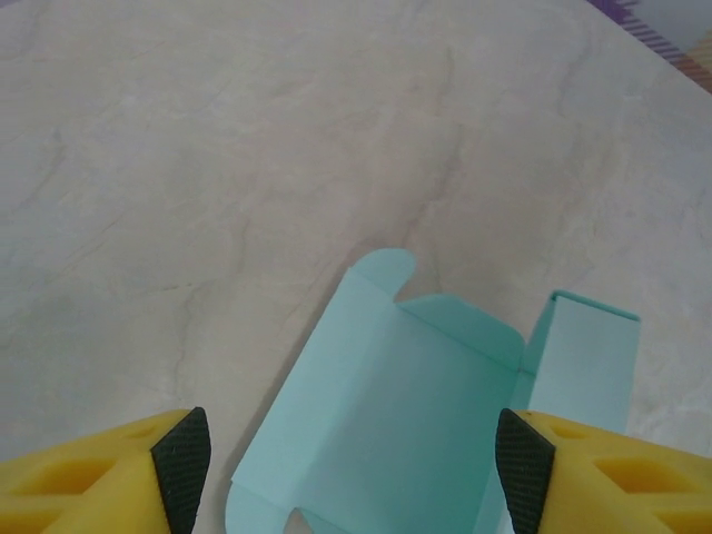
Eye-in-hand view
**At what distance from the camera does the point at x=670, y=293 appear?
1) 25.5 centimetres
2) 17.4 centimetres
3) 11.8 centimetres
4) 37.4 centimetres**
4

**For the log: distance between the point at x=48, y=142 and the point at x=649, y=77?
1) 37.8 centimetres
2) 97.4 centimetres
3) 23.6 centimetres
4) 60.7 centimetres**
4

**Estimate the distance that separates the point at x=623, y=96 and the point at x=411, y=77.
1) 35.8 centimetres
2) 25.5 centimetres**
2

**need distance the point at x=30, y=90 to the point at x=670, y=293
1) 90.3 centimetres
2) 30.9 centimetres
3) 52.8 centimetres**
3

